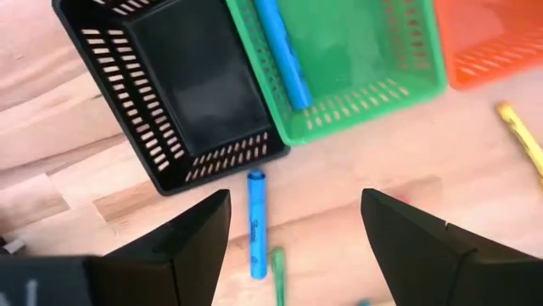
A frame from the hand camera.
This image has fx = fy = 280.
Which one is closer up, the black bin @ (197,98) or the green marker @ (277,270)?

the black bin

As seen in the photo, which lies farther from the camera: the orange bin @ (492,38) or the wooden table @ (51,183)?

the wooden table

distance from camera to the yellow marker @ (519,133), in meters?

0.232 meters

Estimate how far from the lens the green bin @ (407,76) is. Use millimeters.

205 millimeters

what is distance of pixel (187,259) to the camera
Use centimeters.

6.5 centimeters

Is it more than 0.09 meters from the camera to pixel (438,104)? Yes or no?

yes

